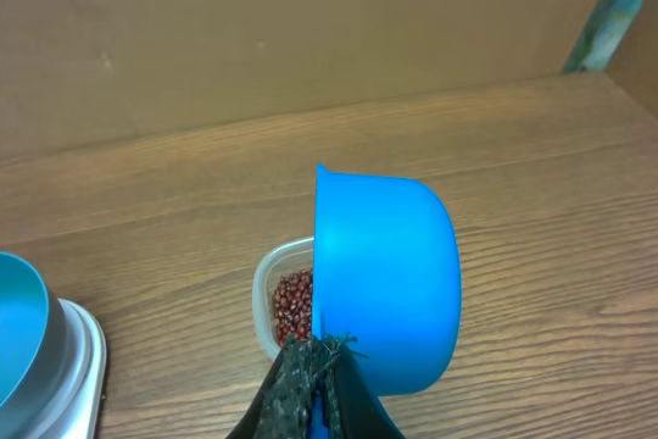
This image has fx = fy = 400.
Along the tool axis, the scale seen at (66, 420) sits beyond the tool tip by 148 mm.
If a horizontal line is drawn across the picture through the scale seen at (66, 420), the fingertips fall above it.
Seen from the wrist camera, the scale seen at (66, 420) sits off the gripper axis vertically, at 211 mm down.
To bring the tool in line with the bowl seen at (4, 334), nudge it left.
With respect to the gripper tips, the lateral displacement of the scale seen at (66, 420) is 213 mm to the left.
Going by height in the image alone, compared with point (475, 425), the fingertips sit higher.
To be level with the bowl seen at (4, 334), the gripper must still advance 201 mm.
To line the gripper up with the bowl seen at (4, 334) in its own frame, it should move 290 mm to the left and 169 mm down.
